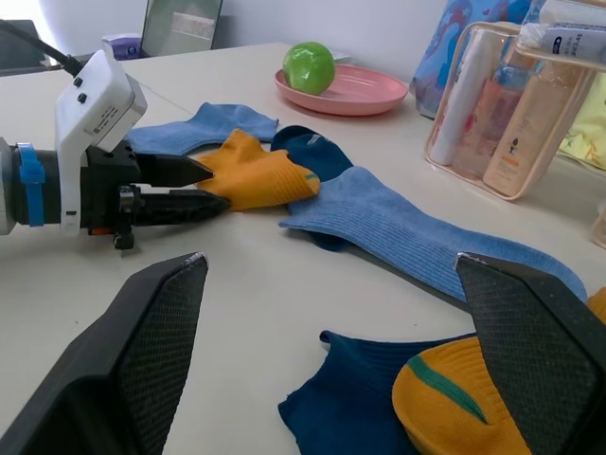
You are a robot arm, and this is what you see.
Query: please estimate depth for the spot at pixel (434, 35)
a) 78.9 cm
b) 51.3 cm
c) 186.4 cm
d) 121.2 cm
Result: b
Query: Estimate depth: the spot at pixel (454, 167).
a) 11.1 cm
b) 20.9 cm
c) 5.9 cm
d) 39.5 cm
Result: d
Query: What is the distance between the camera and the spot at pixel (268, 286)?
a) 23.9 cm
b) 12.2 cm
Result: a
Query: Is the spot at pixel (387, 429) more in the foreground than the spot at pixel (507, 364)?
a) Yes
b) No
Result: b
